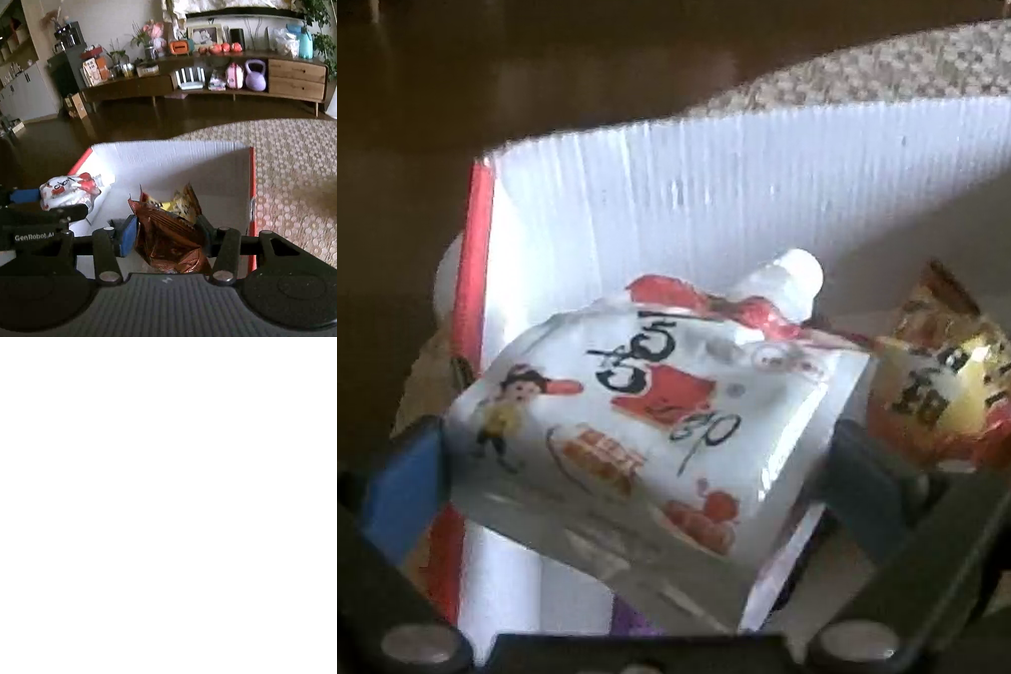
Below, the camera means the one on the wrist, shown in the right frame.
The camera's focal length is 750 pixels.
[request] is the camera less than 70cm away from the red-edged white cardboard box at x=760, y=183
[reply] Yes
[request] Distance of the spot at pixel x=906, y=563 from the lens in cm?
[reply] 7.7cm
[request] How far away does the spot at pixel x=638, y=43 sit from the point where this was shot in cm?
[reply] 148.1cm
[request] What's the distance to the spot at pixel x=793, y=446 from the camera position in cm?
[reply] 13.0cm
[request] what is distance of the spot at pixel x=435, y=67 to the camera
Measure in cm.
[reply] 148.6cm
